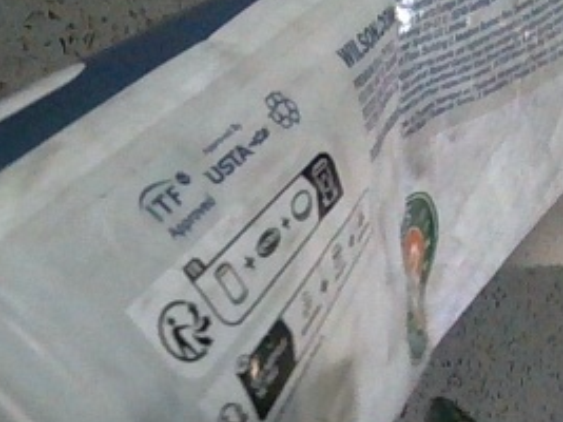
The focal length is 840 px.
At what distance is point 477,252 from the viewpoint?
15.4 cm

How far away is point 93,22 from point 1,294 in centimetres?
10.6

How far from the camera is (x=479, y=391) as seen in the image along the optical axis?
0.28 meters

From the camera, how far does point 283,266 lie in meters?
0.09

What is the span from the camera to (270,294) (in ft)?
0.29

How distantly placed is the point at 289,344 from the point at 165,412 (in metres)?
0.02

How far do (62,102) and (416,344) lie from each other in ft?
0.21

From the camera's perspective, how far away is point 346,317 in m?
0.10

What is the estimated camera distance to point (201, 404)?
78mm

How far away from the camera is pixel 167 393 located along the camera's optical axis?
7.5cm

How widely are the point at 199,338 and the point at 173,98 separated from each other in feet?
0.09

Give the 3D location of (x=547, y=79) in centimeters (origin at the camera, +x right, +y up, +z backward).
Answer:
(5.2, 2.6, -17.0)

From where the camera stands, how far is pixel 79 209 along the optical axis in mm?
77

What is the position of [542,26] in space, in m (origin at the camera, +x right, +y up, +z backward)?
(0.050, 0.035, -0.169)

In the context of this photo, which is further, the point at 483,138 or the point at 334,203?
the point at 483,138

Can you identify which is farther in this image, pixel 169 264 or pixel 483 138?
pixel 483 138

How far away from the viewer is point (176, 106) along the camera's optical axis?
91 millimetres

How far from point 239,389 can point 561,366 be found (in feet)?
0.90

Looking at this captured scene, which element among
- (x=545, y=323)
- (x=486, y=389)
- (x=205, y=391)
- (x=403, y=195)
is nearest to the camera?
(x=205, y=391)

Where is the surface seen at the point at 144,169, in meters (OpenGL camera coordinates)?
(-0.014, 0.004, -0.084)

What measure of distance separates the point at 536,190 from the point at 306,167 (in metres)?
0.09

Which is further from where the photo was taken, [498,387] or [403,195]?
[498,387]

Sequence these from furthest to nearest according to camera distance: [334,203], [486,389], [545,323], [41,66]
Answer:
[545,323]
[486,389]
[41,66]
[334,203]
